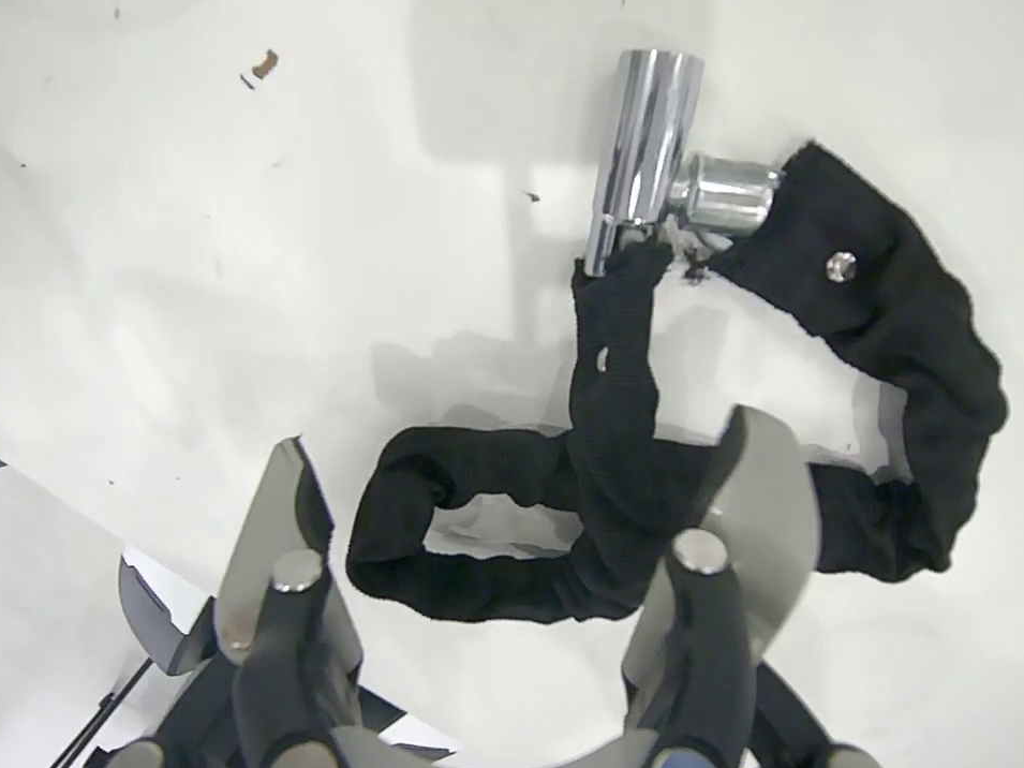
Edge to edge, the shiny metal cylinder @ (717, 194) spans 1.6 cm.
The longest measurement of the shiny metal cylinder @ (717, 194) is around 2.3 cm.
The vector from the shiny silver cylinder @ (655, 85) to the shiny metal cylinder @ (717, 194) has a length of 2.7 cm.
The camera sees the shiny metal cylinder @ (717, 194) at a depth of 11.6 cm.
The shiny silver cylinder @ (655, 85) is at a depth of 10.7 cm.
